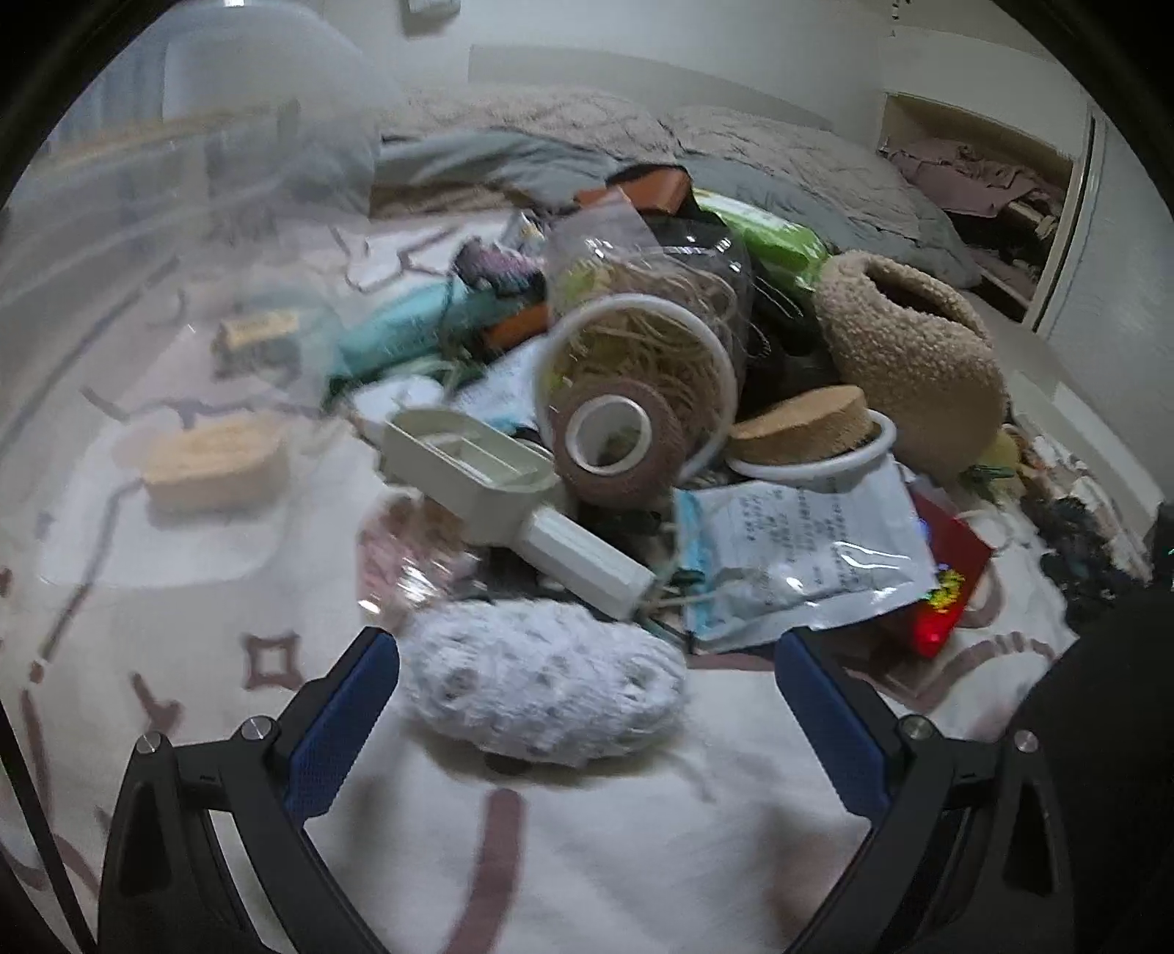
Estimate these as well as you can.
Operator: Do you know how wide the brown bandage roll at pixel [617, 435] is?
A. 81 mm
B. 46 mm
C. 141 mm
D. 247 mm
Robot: B.
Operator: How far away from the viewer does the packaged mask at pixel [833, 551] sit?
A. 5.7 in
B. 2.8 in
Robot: A.
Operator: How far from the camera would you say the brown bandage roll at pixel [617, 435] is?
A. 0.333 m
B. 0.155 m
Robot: B.
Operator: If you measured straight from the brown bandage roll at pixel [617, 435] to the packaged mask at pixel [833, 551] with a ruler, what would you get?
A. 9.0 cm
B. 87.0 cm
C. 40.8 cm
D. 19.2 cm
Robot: A.
